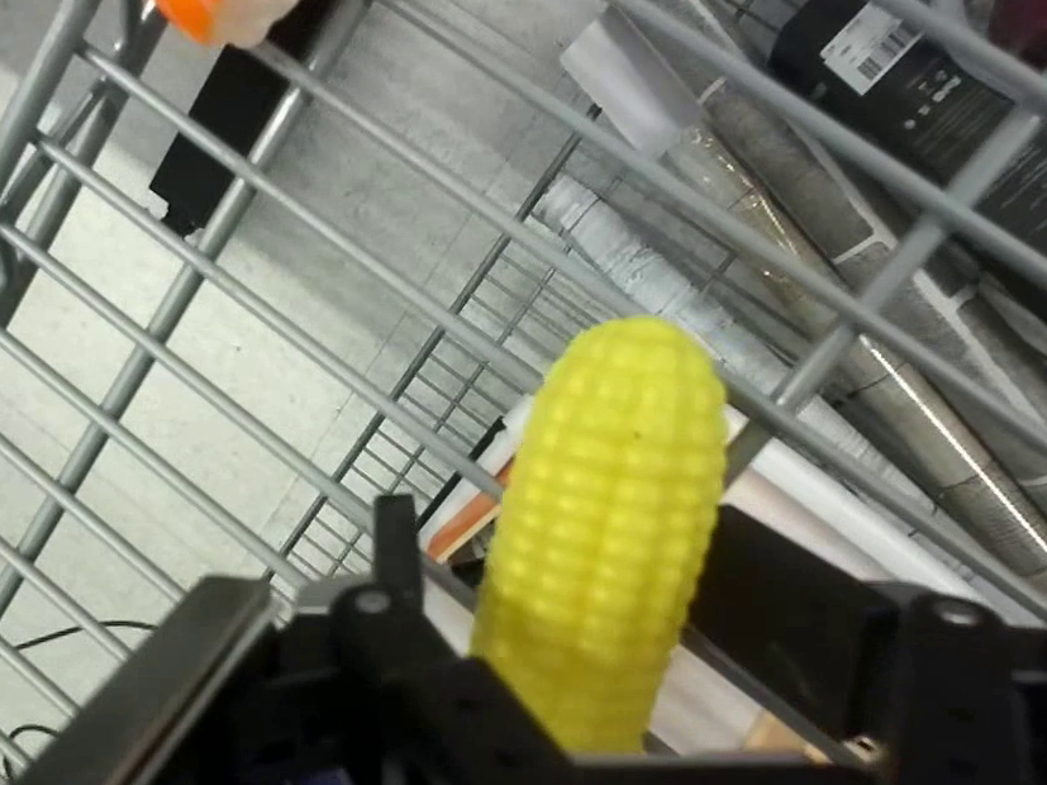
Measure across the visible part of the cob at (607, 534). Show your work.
Actual span ≈ 3.3 cm
Edge pixels: (500, 502), (704, 563)
Span in pixels = √((704 − 500)² + (563 − 502)²) = 213 px
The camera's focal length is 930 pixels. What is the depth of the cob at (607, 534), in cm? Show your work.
Depth = focal length × actual span / span in pixels = 930 × 3.3 / 213 = 14.4 cm
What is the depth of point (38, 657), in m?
1.042
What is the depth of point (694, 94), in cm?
65.5
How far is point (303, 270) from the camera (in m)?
0.894
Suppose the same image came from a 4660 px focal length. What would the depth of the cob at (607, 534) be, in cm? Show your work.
Depth = focal length × actual span / span in pixels = 4660 × 3.3 / 213 = 72.2 cm
